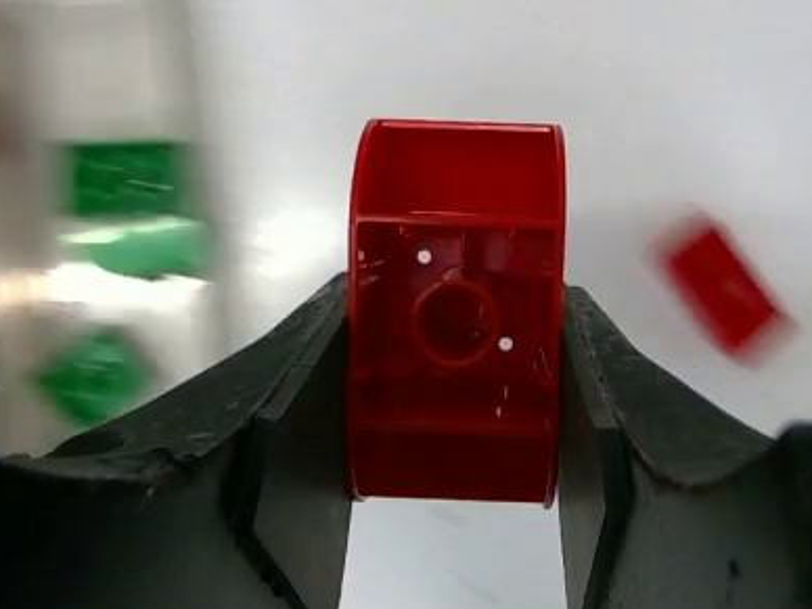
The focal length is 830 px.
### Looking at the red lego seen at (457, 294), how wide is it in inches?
1.3 inches

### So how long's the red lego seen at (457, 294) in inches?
2.4 inches

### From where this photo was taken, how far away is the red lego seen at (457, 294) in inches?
5.2 inches

